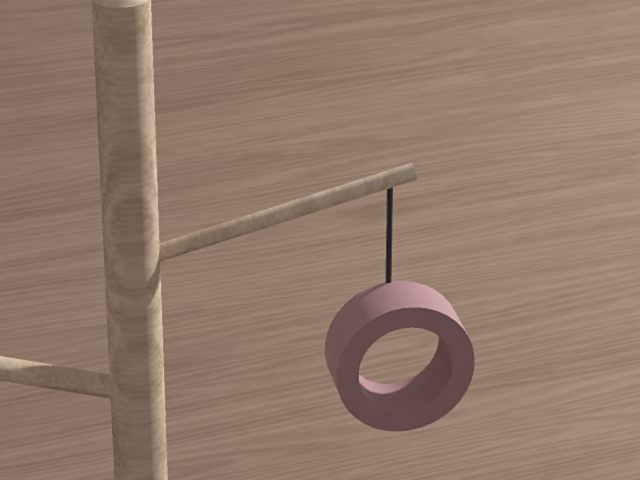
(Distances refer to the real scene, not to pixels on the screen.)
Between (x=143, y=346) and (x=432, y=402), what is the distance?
0.099m

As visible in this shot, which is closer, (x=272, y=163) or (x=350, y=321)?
(x=350, y=321)

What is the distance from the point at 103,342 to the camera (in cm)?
124.9

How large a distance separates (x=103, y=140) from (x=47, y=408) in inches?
19.41

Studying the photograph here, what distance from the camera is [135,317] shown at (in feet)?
2.422

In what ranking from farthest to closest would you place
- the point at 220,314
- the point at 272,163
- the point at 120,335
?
the point at 272,163 > the point at 220,314 > the point at 120,335

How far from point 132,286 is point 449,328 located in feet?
0.345

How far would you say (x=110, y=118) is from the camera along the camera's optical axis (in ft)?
2.322

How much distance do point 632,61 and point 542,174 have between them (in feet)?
0.674

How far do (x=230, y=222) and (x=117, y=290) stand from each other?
1.67 inches

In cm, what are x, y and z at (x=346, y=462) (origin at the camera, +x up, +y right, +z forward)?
(-11.1, 1.3, 113.9)

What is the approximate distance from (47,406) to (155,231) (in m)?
0.475

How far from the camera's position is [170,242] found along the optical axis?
0.738 metres

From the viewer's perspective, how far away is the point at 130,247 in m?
0.727

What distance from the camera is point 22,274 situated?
1.321 m

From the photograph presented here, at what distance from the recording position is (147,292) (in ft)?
2.415

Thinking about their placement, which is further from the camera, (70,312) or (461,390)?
(70,312)

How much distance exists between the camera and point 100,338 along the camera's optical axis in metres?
1.253

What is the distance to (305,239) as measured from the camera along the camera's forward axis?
136.2 centimetres

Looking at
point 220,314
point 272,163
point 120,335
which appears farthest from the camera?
point 272,163

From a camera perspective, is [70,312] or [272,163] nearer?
[70,312]

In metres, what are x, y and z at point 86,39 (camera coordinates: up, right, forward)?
(0.145, -0.169, 1.651)

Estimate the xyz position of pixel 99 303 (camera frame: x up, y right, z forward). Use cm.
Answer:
(-3.6, -12.5, 129.0)
